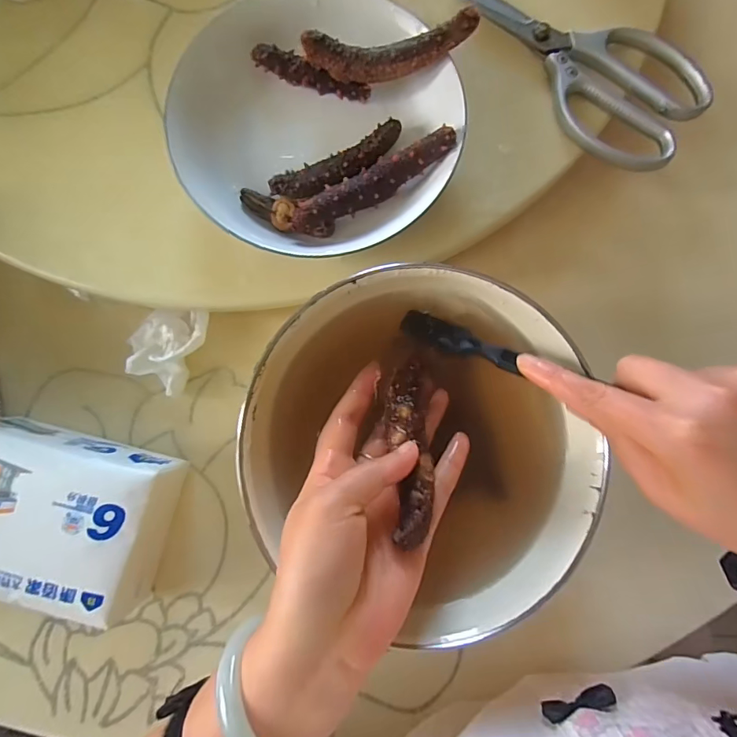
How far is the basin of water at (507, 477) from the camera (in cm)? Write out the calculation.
Edge pixels: (423, 264), (423, 649)
Actual size ~ 24.7 cm
Size in pixels = 649 - 264 = 385 px
Focal length ~ 450 px
Depth = focal length * actual size / size in pixels = 450 * 24.7 / 385 = 28.9 cm
